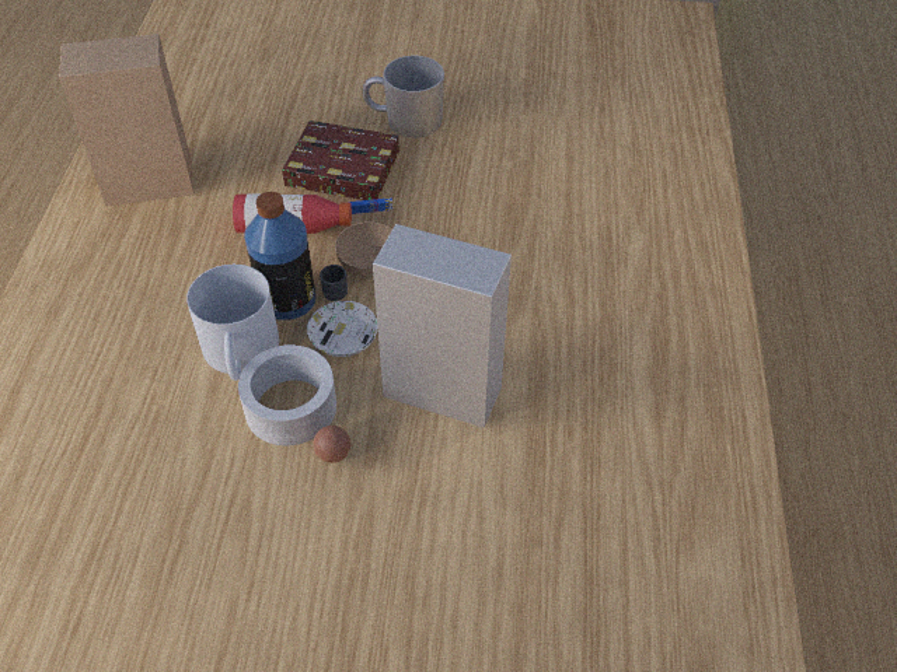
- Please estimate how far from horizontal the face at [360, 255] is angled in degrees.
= 1
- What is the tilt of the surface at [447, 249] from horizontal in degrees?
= 0
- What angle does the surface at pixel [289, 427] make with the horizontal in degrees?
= 89
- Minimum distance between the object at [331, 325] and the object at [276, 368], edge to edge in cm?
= 2.4
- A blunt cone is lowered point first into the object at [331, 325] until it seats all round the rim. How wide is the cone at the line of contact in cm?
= 8.0
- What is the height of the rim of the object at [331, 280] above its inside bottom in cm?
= 2.8
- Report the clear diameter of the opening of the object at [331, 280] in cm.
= 2.8
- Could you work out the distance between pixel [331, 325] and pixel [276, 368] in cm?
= 10.1
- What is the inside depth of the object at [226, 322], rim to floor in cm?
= 8.4
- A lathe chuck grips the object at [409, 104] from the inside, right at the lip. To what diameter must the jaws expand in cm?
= 8.0
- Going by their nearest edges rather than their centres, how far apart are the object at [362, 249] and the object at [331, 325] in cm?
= 4.5
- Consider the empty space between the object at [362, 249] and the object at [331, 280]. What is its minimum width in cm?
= 1.0
